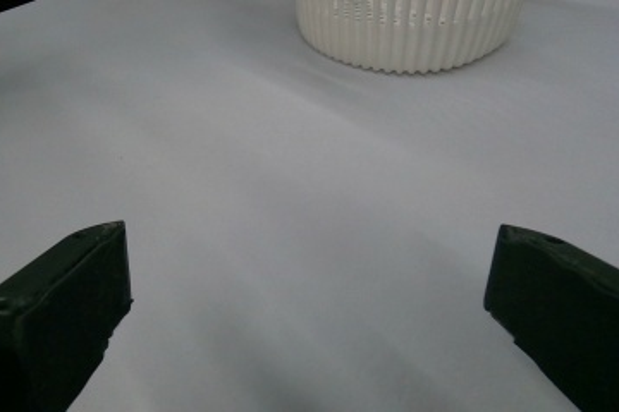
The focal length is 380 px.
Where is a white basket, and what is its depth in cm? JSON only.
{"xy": [413, 36], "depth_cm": 21.1}
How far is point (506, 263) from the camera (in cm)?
7.8
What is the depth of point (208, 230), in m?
0.173
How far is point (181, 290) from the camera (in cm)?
15.4
